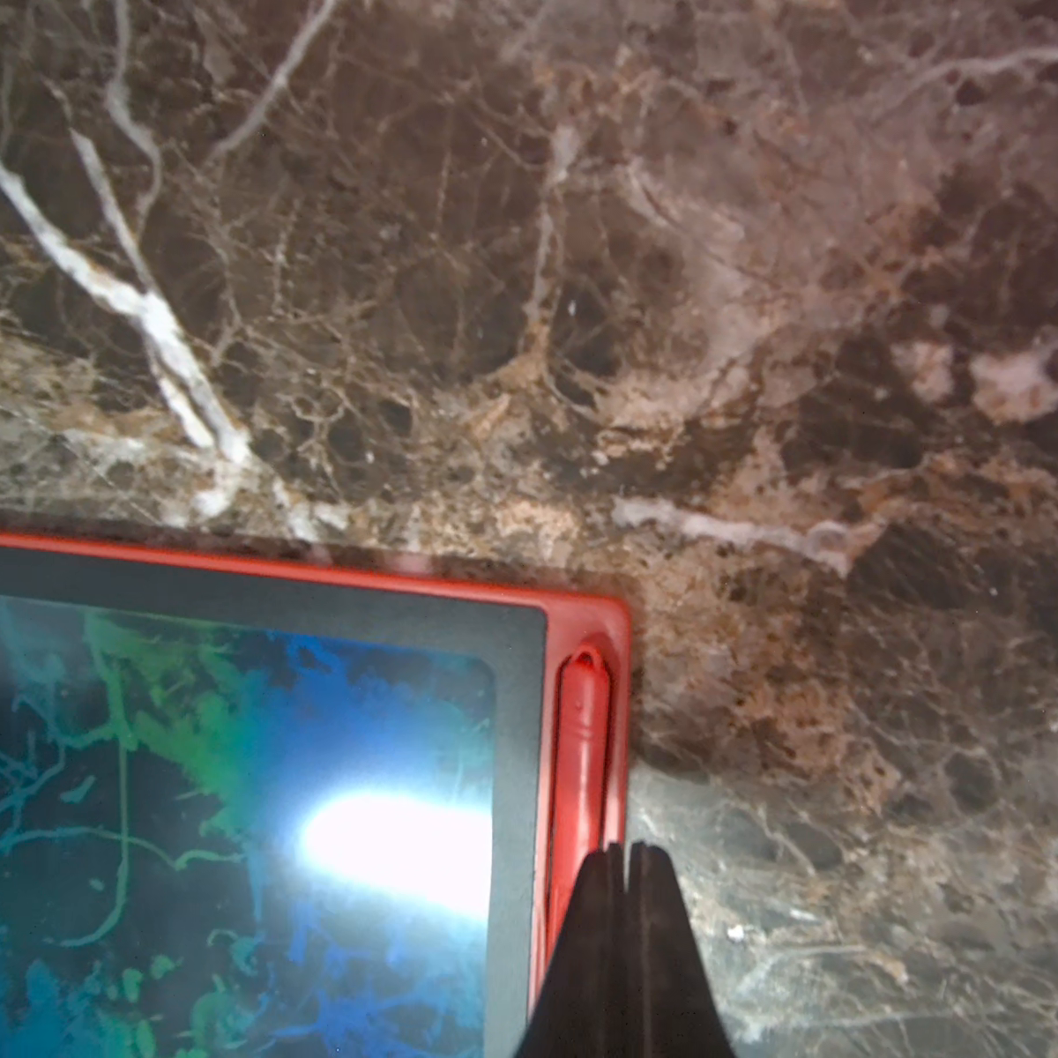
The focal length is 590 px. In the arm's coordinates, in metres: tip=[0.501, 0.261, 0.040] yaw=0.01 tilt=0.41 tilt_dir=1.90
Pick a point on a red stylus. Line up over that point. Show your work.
Red stylus: at (582, 733)
Where the gripper would land: (633, 814)
Error right in the image ~ -0.009 m
Error up in the image ~ 0.017 m
Image right, in the arm's axes = (cos(yaw), sin(yaw)) = (cos(0.01), sin(0.01)) = (1.000, 0.010)
Image up, in the arm's axes = (-sin(yaw), cos(yaw)) = (-0.010, 1.000)
Move = error right * image right + error up * image up = -0.009 * (1.000, 0.010) + 0.017 * (-0.010, 1.000) = (-0.009, 0.017) m
Goal = tip + move = (0.501, 0.261) + (-0.009, 0.017) = (0.492, 0.278) m
Length of the move = sqrt((-0.009)**2 + 0.017**2) = 0.019 m
Lined up before the move (within 0.02 m)? 0.019 < 0.02, so yes
